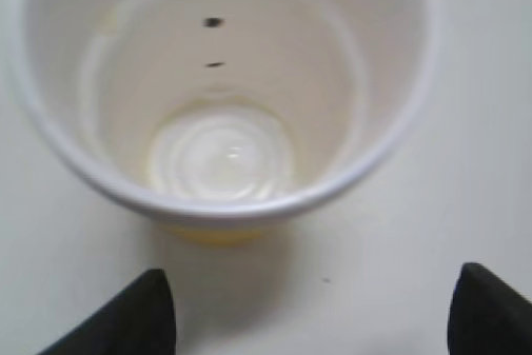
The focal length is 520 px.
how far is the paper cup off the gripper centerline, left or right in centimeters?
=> 2.8cm to the left
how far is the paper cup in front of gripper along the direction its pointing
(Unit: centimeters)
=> 5.4cm
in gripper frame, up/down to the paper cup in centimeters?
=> 3.7cm up
